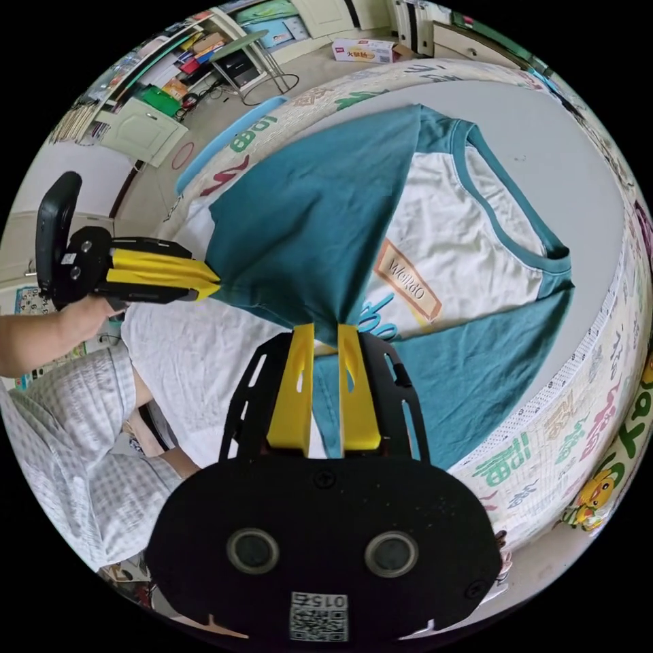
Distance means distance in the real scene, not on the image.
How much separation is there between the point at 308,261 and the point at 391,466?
0.815 feet

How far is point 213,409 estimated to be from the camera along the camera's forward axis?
33.6cm

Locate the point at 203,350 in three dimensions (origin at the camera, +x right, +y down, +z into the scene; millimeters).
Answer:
(-235, 32, 318)

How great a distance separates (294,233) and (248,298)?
11.6 cm

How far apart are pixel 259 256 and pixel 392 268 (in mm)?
189

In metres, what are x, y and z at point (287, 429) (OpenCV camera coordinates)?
(-0.015, 0.035, 0.064)

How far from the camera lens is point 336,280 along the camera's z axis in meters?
0.247

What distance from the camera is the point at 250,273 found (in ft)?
0.865

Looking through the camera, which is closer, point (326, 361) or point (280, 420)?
point (280, 420)

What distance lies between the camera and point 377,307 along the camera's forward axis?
0.248 metres

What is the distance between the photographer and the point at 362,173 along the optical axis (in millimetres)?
219

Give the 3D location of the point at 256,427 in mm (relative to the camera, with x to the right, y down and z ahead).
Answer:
(-27, 35, 63)

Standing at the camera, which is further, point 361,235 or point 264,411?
point 361,235

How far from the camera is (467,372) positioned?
0.754 feet

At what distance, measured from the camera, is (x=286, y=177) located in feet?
0.753

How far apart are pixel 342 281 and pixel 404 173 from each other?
0.187m

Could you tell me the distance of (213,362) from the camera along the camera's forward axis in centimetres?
31.7

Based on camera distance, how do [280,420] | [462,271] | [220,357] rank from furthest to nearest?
[220,357] → [462,271] → [280,420]

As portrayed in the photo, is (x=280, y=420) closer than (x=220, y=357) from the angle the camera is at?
Yes

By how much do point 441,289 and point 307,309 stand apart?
0.595 ft

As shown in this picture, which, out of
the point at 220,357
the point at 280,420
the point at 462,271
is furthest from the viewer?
the point at 220,357

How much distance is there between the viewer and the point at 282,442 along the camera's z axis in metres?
0.060

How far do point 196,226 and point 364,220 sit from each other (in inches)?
12.59
